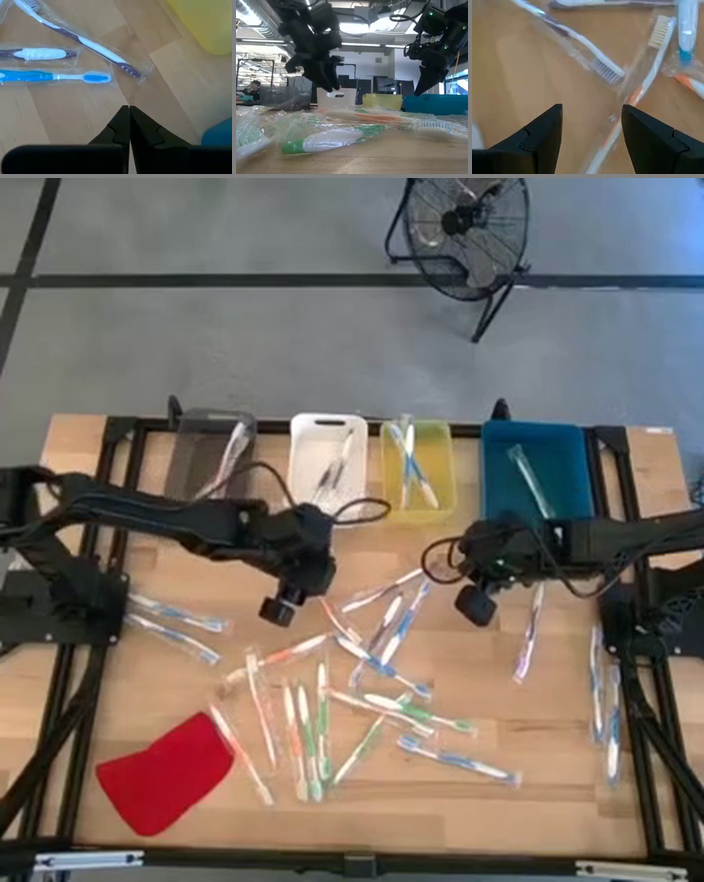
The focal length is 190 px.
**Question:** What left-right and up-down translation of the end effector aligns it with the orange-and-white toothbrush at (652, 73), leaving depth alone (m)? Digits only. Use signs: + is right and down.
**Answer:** 0.055, -0.005

